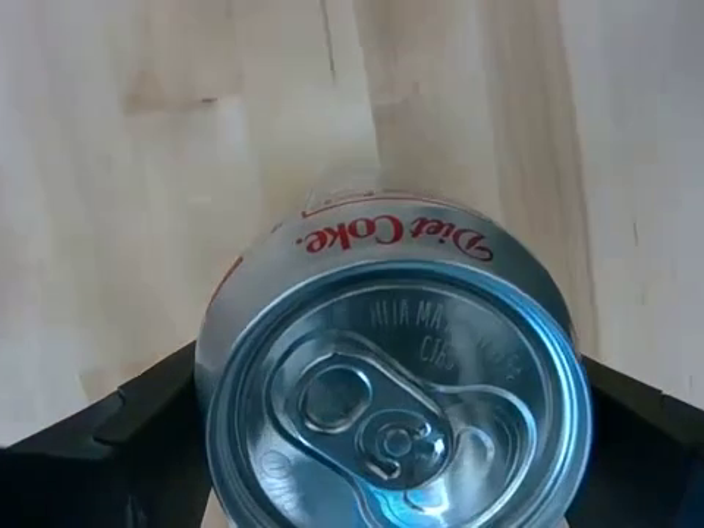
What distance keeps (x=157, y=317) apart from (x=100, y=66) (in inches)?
3.60

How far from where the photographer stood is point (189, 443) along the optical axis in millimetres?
77

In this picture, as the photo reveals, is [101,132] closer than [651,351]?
Yes

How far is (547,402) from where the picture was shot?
0.232ft

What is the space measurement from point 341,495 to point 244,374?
0.024 metres

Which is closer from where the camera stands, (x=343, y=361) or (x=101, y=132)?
(x=343, y=361)

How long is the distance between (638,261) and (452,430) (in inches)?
6.16

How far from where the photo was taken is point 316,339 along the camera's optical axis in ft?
0.225

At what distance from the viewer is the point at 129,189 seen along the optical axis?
169 mm

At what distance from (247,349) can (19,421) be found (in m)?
0.170

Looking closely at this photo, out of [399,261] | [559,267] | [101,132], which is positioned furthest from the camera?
[559,267]

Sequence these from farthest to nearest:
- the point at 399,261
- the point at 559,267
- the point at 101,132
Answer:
the point at 559,267 → the point at 101,132 → the point at 399,261

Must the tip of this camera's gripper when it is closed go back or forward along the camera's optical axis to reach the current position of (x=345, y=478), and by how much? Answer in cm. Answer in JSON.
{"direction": "back", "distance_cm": 3.8}

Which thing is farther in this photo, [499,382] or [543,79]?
[543,79]

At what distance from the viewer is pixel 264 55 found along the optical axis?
16.5 cm

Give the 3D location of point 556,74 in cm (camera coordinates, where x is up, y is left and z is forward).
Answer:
(6.9, -7.4, 17.5)

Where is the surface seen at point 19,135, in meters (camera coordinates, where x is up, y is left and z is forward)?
(0.045, 0.117, 0.162)

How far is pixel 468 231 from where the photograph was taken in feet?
0.242

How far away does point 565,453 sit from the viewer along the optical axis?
0.071 m

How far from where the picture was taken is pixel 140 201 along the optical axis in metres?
0.170

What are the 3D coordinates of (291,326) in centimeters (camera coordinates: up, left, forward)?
(-0.9, 0.9, 6.8)

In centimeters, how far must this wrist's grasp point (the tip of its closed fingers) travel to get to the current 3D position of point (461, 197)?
9.0

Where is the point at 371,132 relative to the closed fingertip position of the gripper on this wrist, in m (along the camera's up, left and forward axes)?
(0.068, -0.001, 0.063)

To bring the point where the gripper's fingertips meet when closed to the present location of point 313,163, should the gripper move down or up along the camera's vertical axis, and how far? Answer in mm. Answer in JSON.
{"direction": "up", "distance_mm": 57}

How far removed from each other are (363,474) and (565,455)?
3.0 centimetres

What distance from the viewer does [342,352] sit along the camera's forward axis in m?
0.069
